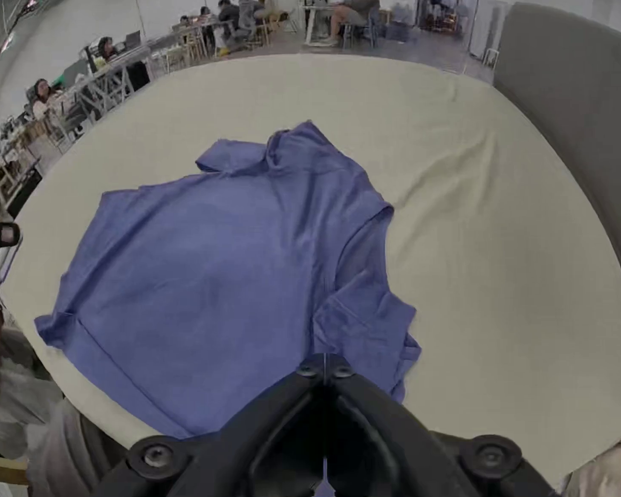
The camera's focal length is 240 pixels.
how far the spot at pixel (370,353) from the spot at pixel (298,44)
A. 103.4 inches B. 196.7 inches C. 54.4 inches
B

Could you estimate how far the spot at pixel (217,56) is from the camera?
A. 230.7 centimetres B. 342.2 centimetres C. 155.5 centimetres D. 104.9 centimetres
B

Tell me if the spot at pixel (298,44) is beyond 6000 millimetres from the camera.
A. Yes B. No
B

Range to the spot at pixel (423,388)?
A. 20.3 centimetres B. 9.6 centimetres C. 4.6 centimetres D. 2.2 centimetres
A

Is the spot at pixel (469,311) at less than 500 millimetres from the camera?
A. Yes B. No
A

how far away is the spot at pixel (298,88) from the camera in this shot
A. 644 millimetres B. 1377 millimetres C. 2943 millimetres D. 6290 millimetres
A

